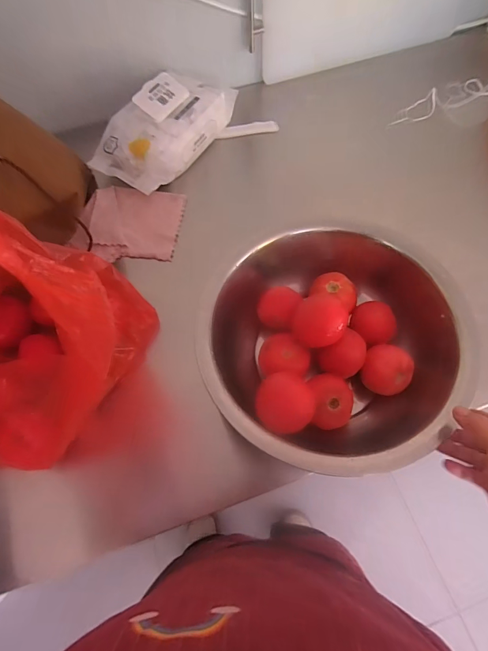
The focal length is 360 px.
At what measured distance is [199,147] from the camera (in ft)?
2.225

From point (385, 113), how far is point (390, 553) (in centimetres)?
131.7

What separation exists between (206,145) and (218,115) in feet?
0.193

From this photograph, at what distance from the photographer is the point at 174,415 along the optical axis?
1.007 m

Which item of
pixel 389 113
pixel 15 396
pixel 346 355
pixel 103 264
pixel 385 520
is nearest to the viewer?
pixel 15 396

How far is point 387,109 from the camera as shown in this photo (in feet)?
2.651

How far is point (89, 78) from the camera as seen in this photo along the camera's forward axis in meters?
0.699

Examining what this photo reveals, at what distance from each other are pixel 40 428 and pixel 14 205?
262 millimetres

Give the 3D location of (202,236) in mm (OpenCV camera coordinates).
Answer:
(-96, -206, 830)

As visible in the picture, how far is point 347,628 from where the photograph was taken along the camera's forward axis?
0.202 metres

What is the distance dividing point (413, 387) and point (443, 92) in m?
0.677

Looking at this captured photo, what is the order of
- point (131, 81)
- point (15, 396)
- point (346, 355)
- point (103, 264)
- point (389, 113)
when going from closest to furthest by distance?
1. point (15, 396)
2. point (346, 355)
3. point (103, 264)
4. point (131, 81)
5. point (389, 113)

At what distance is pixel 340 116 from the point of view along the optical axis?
2.672 ft

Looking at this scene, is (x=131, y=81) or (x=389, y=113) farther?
(x=389, y=113)

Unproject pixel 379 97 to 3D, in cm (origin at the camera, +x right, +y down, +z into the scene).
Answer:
(30.7, -51.6, 81.0)

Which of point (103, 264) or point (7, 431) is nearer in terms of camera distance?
point (7, 431)

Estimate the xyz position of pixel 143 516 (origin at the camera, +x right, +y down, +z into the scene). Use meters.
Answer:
(-0.292, 0.554, 1.035)

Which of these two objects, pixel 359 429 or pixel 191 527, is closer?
pixel 359 429

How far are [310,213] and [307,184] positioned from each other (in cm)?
6.8

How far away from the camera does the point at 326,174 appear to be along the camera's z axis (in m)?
0.864

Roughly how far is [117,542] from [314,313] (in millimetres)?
988

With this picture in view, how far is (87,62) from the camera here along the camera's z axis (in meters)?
0.684

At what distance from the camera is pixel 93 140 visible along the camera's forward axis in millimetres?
767
